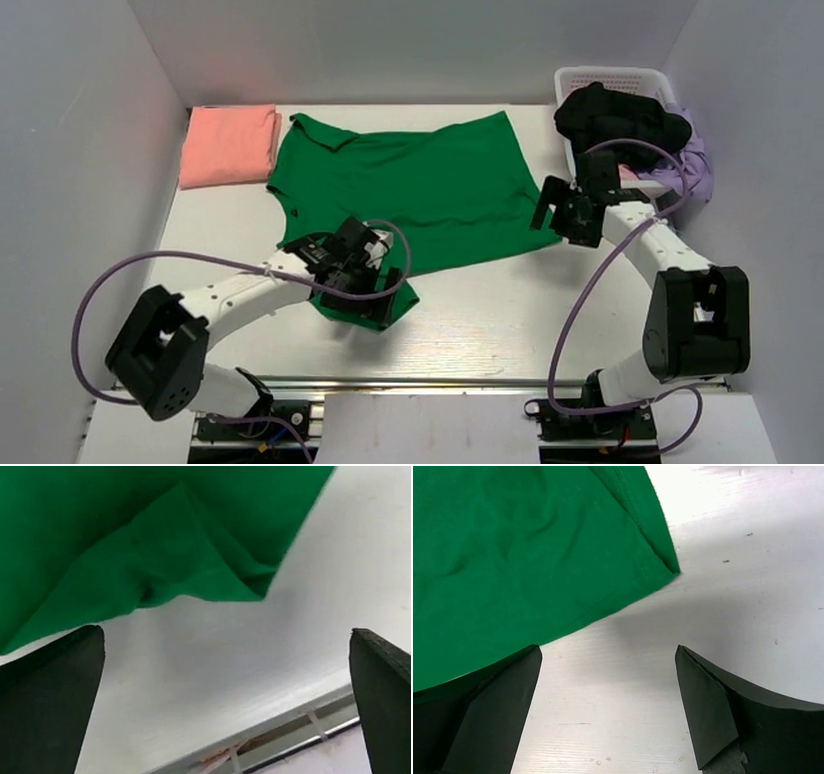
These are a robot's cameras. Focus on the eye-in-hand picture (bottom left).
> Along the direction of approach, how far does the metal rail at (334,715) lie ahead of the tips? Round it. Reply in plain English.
The approach depth from the fingertips to the metal rail at (334,715) is about 2 cm.
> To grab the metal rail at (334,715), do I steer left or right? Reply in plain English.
Horizontally, the metal rail at (334,715) is offset from the gripper to the right.
